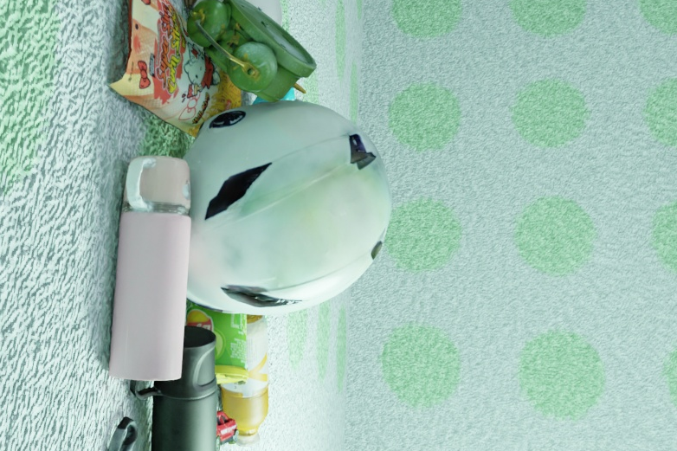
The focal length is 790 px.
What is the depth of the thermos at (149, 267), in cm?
71.6
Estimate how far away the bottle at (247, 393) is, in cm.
107.8
